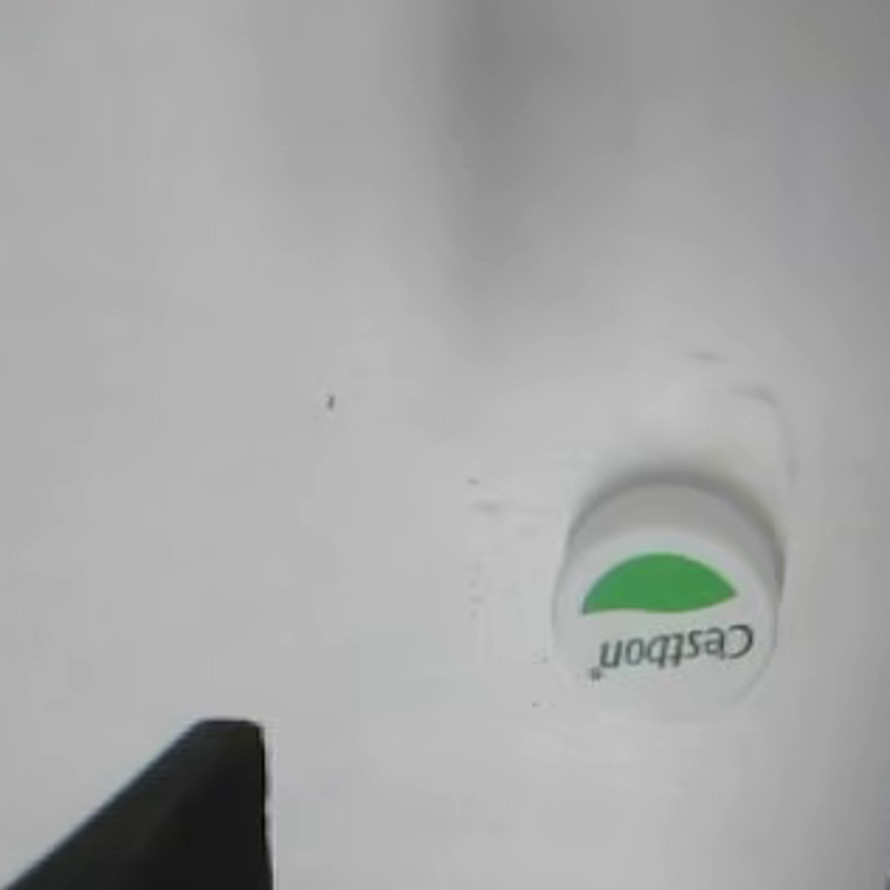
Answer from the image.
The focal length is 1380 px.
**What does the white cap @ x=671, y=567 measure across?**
1.2 inches

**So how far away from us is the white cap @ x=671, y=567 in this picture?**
7.2 inches

